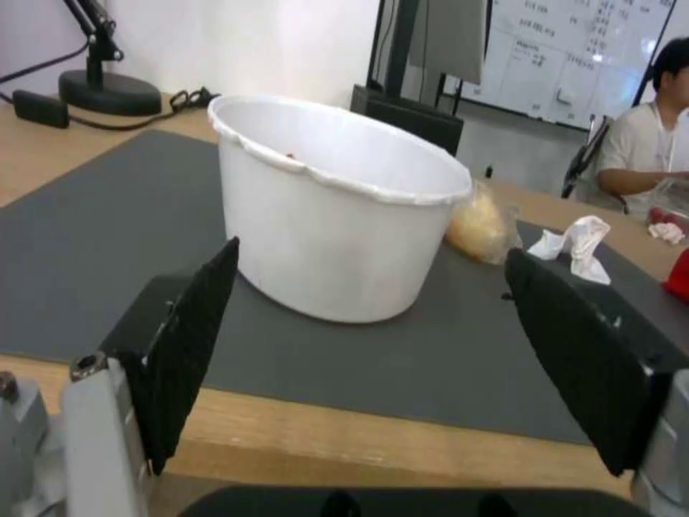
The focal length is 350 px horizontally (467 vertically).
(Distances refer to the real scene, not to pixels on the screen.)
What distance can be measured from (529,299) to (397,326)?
173 mm

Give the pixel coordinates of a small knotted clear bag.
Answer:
(482, 227)

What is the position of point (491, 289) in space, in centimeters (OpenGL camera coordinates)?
(15.6, -2.3, -36.7)

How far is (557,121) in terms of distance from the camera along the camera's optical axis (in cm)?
283.7

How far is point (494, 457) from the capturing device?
20.8 cm

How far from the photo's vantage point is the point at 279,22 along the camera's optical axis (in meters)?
0.719

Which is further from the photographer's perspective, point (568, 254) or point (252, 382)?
point (568, 254)

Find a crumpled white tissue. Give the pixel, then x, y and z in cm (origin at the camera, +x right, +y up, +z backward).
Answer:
[578, 244], at (30.6, 1.6, -45.1)

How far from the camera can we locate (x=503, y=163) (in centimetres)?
311.3

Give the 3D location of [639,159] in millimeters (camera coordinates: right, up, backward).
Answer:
(1611, 414, -1878)

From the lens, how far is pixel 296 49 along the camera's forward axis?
736 millimetres

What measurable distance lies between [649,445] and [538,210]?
2.289 ft

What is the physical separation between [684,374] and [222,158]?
0.839 feet

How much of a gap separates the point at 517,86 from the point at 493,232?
2.797 meters

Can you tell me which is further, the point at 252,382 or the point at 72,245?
the point at 72,245

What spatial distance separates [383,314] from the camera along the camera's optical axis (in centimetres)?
27.3

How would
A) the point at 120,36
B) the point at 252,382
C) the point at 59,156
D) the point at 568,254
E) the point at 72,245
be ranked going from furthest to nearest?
the point at 120,36, the point at 568,254, the point at 59,156, the point at 72,245, the point at 252,382

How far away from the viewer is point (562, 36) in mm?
2619

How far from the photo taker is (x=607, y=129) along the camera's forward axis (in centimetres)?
204.0
